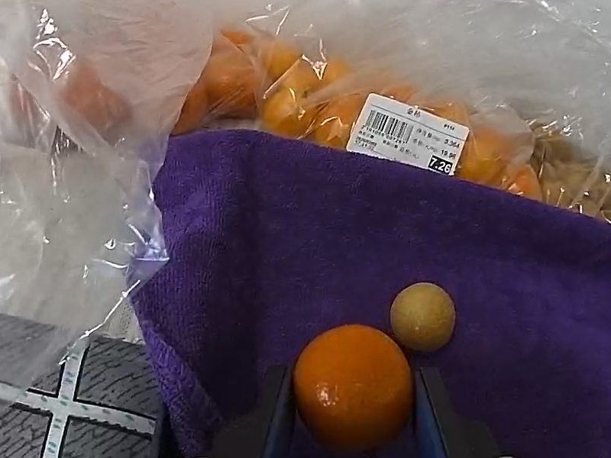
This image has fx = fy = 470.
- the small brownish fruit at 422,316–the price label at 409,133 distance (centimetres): 11.6
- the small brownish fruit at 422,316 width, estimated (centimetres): 2.4
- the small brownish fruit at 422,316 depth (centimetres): 15.9
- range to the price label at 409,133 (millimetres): 238
